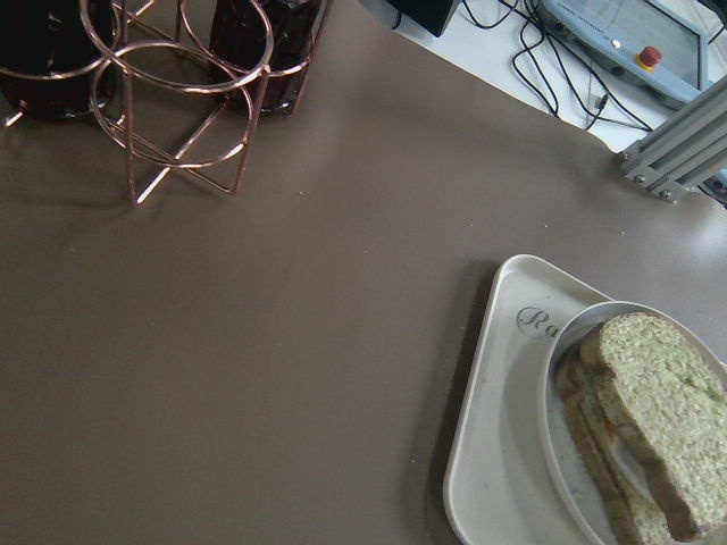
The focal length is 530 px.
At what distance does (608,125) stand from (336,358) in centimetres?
60.1

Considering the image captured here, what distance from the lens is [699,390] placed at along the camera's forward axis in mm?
370

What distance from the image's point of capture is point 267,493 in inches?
11.32

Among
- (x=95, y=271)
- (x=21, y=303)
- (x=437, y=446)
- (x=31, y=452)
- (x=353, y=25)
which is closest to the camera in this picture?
(x=31, y=452)

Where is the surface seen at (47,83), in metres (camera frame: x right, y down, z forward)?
(-0.183, -0.111, 0.304)

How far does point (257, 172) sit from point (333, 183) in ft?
0.184

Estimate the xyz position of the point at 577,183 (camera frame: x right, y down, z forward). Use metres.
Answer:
(0.199, -0.086, 0.492)

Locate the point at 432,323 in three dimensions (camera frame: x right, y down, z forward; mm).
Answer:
(48, 33, 372)

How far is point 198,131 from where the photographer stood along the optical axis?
36.3 centimetres

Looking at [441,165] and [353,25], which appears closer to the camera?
[441,165]

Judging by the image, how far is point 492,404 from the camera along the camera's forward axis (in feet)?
1.185

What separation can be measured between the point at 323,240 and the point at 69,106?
0.581ft

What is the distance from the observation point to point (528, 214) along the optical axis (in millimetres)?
453

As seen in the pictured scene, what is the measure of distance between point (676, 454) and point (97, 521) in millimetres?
331

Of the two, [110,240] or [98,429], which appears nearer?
[98,429]

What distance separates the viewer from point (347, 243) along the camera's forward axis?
1.224ft

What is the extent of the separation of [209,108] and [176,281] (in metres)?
0.136

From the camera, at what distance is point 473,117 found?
1.566ft

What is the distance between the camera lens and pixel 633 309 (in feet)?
1.354

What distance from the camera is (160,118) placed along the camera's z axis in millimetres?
359

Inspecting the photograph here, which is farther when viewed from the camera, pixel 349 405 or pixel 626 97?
pixel 626 97

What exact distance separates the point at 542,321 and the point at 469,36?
0.466m

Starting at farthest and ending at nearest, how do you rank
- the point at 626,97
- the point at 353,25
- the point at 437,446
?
the point at 626,97
the point at 353,25
the point at 437,446
